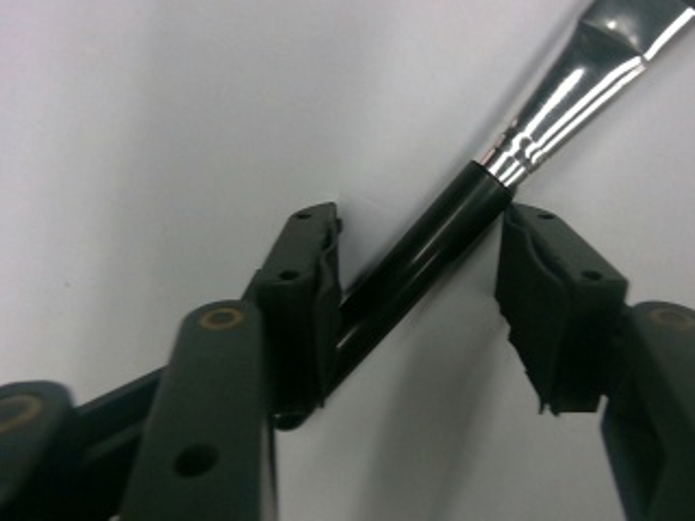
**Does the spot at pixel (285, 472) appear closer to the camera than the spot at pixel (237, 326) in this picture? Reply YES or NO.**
NO

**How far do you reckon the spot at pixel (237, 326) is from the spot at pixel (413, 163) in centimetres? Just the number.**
5.5

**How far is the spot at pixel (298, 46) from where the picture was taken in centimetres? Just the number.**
10.2

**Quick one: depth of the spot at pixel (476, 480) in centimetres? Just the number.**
12.1

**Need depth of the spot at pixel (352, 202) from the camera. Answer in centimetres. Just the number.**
10.8

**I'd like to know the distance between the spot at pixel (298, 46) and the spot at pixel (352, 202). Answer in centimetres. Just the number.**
3.5

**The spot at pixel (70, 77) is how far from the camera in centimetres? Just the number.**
11.0

